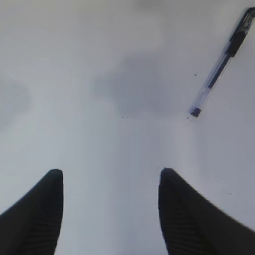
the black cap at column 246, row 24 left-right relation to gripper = right
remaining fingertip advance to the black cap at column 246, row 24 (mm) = 226
